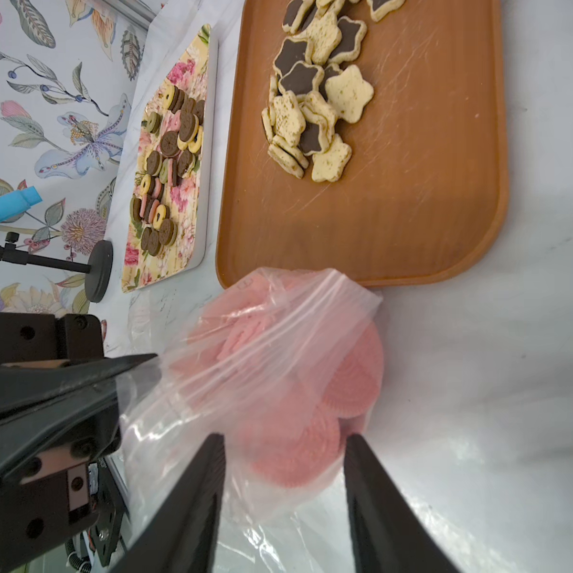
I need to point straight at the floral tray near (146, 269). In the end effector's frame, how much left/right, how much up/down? 191 mm to the left / 102 mm down.
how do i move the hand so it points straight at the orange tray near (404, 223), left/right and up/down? 64 mm to the right / 34 mm up.
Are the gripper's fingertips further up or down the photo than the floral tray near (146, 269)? Down.
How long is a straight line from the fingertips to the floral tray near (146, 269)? 396 mm.
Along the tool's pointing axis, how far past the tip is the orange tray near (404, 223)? 104 mm.
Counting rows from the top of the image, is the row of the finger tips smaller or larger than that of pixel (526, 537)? Smaller.
